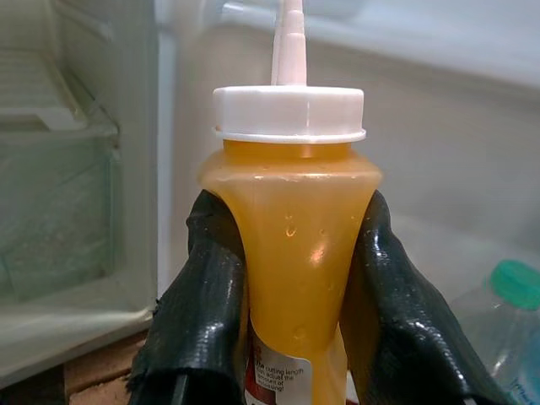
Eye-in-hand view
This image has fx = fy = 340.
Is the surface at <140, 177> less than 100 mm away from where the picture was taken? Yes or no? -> no
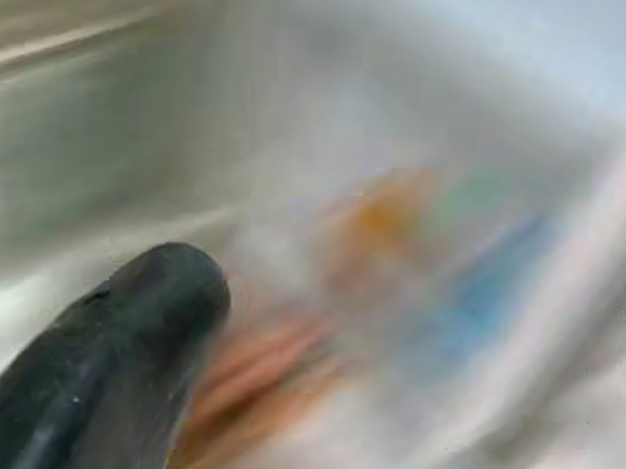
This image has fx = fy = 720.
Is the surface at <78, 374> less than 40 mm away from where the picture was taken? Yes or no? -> no
